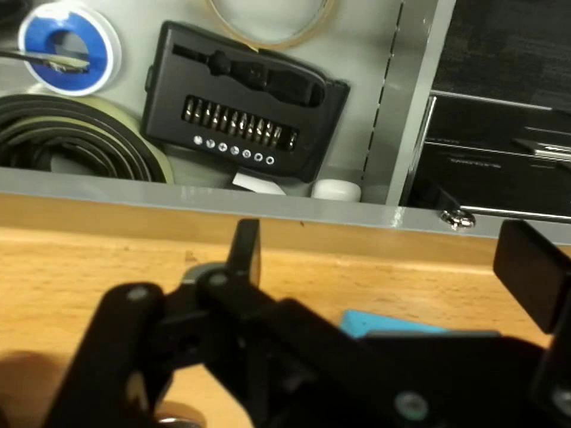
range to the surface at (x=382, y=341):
0.079 m
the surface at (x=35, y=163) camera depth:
0.308 m
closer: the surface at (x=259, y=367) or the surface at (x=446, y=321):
the surface at (x=259, y=367)
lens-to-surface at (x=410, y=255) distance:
0.224 m
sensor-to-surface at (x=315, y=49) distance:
0.295 m
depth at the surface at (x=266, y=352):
0.093 m
